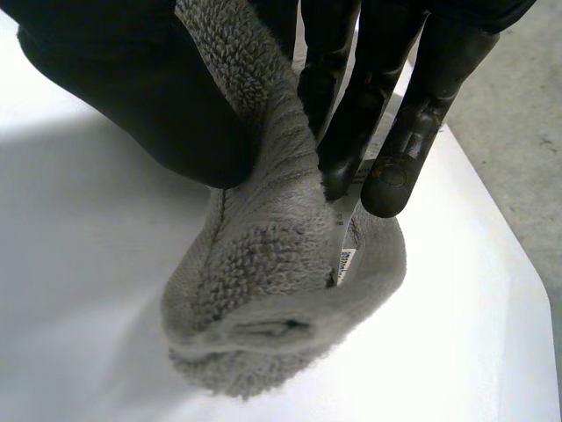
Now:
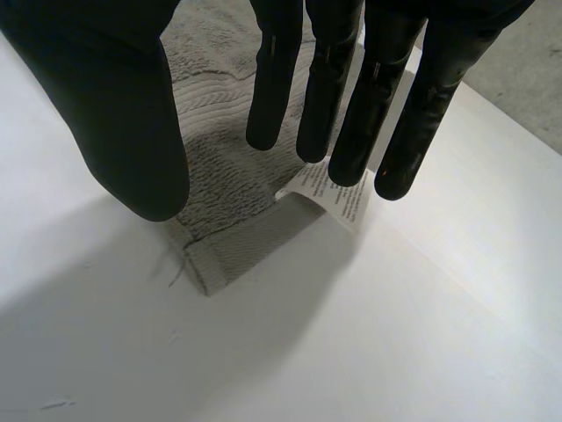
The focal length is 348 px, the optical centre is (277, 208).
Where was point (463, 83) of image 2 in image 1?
[454, 139]
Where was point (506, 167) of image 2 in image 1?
[464, 252]
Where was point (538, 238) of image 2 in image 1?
[468, 345]
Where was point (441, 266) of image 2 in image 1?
[363, 385]
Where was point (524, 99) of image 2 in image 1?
[503, 175]
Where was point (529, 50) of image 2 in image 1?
[524, 131]
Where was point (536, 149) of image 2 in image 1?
[497, 230]
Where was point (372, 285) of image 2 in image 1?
[282, 411]
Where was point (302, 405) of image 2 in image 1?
out of view
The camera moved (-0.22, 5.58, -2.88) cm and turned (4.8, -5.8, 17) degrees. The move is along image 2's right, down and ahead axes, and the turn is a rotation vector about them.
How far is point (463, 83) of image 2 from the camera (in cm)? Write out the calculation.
Match in image 1: (454, 139)
Lens distortion: small
Corrected for the turn = (454, 139) rotated by (-4.8, 5.8, -17) degrees = (471, 110)
Parallax in y = 110 − 83 = 27 px
Pixels from centre = 110 − 208 = -98 px
Depth = (focal length × move down − pixels from centre × move ahead) ÷ parallax = (348 × 5.58 − (-98) × (-2.88)) ÷ 27 = (1941.84 − 282.24) ÷ 27 = 1659.6 ÷ 27 = 61.5 cm
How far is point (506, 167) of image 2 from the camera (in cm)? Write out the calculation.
Match in image 1: (464, 252)
Lens distortion: small
Corrected for the turn = (464, 252) rotated by (-4.8, 5.8, -17) degrees = (523, 219)
Parallax in y = 219 − 167 = 52 px
Pixels from centre = 219 − 208 = 11 px
Depth = (focal length × move down − pixels from centre × move ahead) ÷ parallax = (348 × 5.58 − 11 × (-2.88)) ÷ 52 = (1941.84 − (-31.68)) ÷ 52 = 1973.52 ÷ 52 = 38.0 cm
